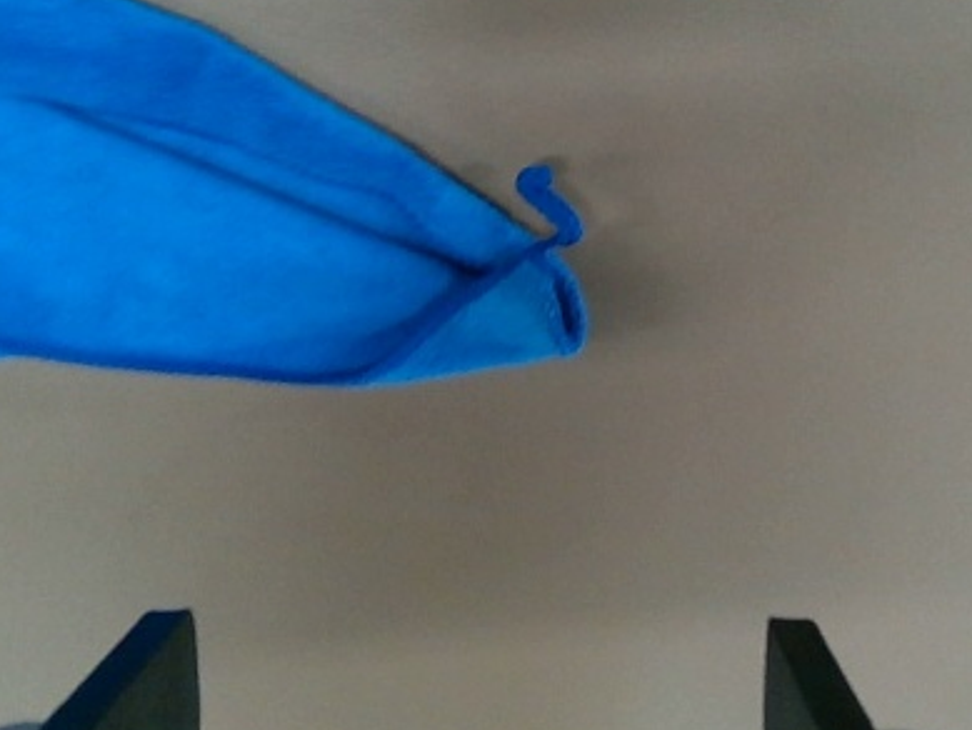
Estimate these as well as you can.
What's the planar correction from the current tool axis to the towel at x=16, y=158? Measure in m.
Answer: Move 0.157 m left and 0.083 m up.
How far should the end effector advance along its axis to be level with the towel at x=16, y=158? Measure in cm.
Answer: Around 15.1 cm forward.
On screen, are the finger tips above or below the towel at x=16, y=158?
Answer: In the picture, the finger tips are below the towel at x=16, y=158.
